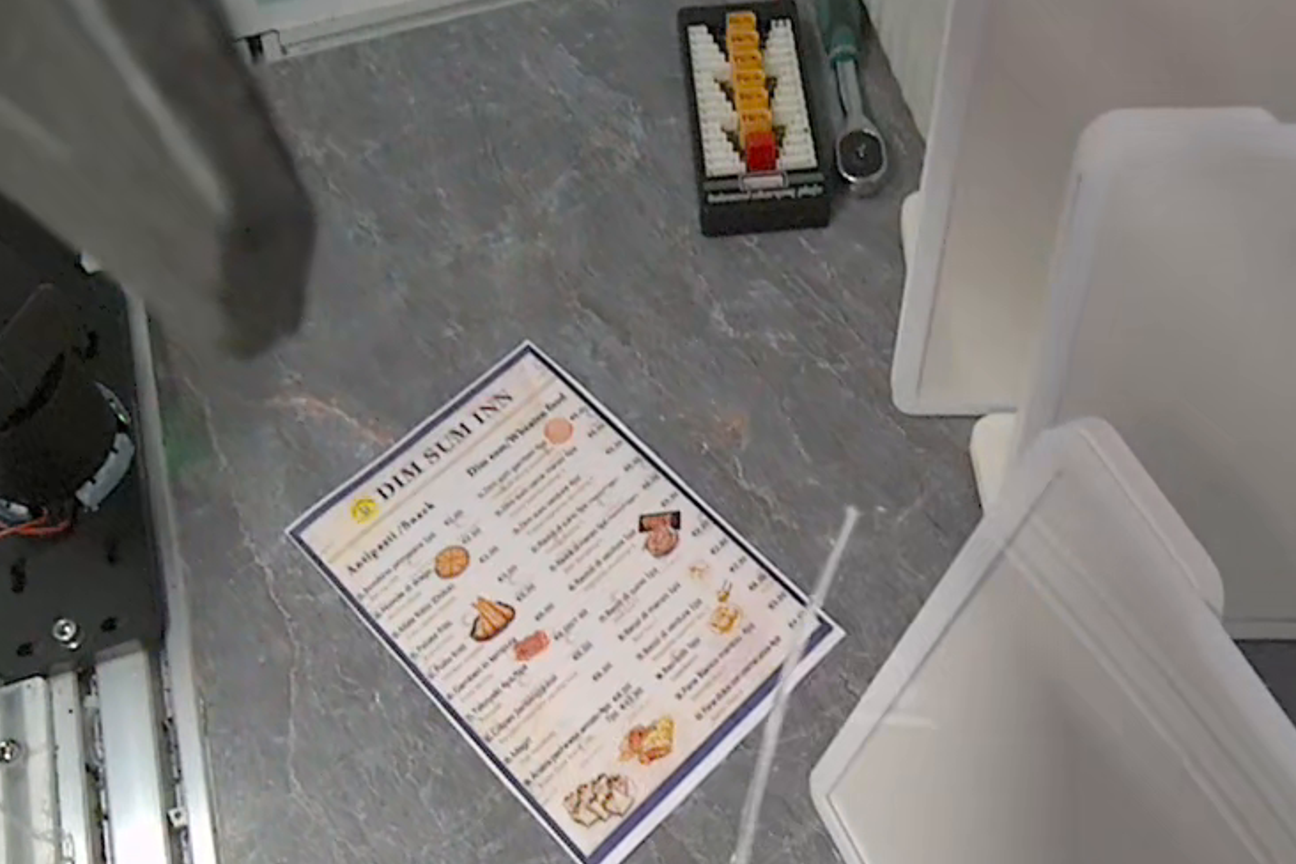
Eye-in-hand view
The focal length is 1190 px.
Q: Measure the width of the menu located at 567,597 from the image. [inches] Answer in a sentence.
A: The true width of the menu located at 567,597 is 6 in.
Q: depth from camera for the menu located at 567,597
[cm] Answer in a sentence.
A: The menu located at 567,597 is at a depth of 53 cm.
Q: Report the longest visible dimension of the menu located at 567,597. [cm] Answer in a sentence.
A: The real-world length of the menu located at 567,597 comes to approximately 21 cm.
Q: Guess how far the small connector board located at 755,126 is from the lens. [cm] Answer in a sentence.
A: The range from the camera to the small connector board located at 755,126 is 62 cm.
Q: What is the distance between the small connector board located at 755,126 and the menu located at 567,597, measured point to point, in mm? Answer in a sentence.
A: Going straight from the small connector board located at 755,126 to the menu located at 567,597 covers 264 mm.
